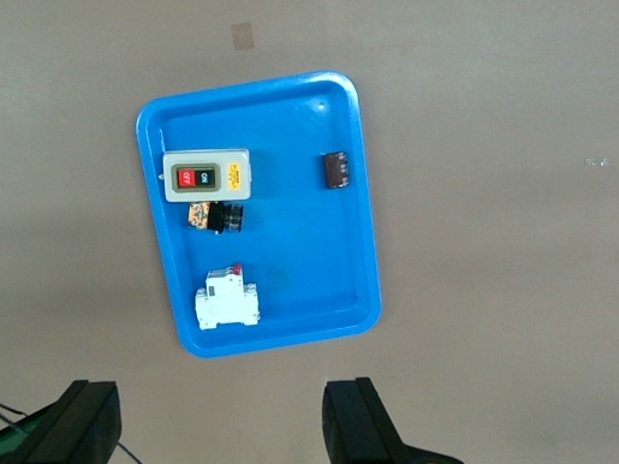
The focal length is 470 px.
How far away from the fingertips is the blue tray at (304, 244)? About 44.9 centimetres
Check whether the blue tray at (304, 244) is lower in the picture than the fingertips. No
